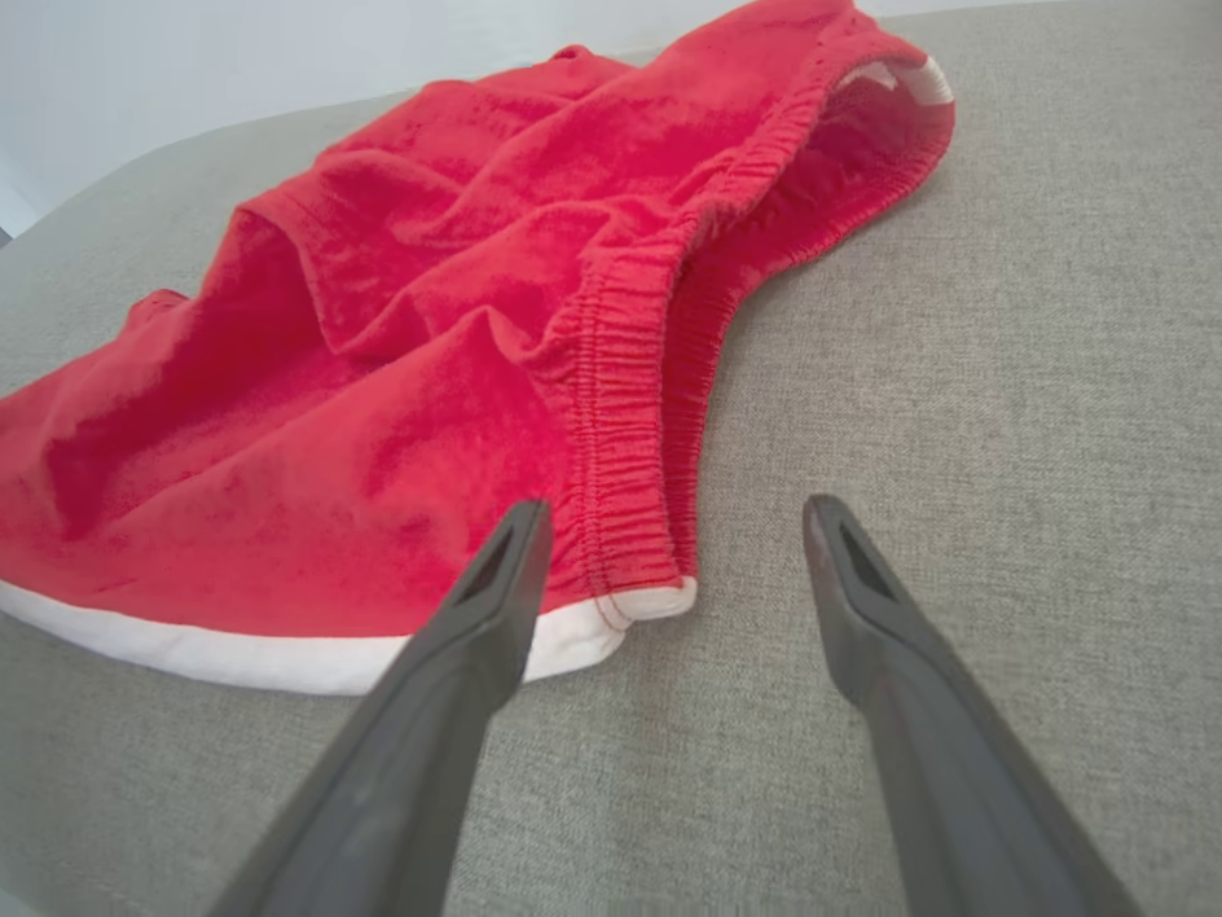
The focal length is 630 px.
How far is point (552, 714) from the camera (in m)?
0.142
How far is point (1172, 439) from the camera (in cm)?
14.7
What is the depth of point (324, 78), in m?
0.651
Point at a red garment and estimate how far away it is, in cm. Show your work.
Pixel: (223, 500)
Opposite edges: (89, 647), (950, 94)
Apparent size = √((950 - 89)² + (647 - 94)²) = 1023 px
Physical size ≈ 31.3 cm
Distance = focal length × physical size / apparent size = 630 × 31.3 / 1023 = 19.3 cm
